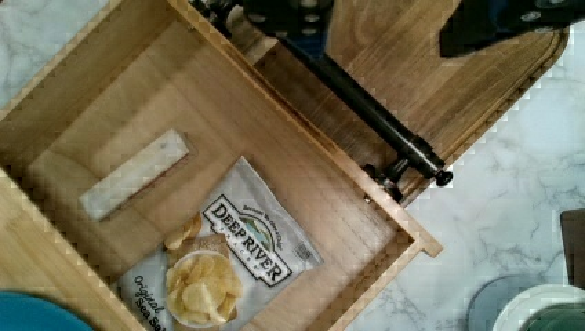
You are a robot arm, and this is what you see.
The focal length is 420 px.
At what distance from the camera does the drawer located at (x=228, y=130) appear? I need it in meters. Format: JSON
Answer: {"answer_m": 0.454}
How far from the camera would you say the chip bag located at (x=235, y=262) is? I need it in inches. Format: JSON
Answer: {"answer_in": 15.9}
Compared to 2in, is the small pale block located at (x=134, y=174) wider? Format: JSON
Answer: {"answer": false}
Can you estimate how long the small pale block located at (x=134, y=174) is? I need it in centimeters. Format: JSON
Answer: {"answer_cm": 11.9}
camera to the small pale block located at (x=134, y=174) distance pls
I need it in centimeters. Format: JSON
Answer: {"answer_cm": 42.1}
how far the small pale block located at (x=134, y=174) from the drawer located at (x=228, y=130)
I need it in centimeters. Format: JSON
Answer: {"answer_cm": 10.4}
